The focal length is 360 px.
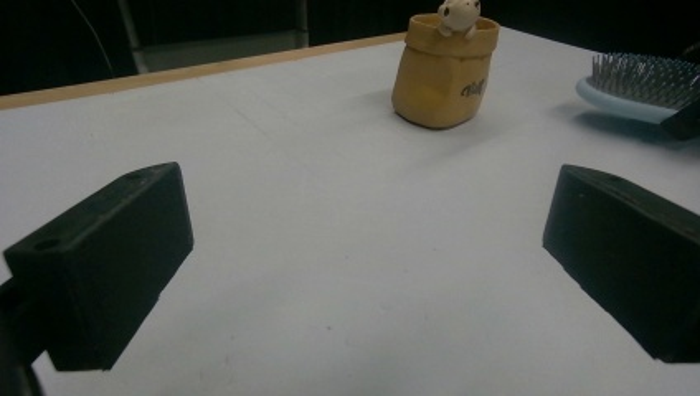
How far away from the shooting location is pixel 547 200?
0.23 metres

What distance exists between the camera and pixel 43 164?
23.8cm

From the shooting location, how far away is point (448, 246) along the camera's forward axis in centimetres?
19.5

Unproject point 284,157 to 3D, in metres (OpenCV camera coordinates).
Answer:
(-0.048, -0.030, 0.259)

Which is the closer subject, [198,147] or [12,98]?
[198,147]

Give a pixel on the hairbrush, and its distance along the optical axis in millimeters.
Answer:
[641,81], 310 millimeters

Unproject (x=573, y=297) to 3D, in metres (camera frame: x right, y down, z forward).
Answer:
(0.107, 0.048, 0.171)

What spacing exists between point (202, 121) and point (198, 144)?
0.129ft

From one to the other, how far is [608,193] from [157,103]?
0.35 m

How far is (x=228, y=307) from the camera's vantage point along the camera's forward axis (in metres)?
0.16

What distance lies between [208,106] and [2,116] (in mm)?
160

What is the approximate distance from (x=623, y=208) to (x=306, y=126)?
256 millimetres

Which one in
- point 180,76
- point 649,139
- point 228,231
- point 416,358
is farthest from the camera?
point 180,76

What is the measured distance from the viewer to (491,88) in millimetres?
391

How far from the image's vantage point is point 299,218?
0.682 ft

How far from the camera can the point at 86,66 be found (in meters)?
1.32

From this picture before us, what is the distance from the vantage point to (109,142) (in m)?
0.27

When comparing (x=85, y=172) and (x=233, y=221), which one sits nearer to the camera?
(x=233, y=221)
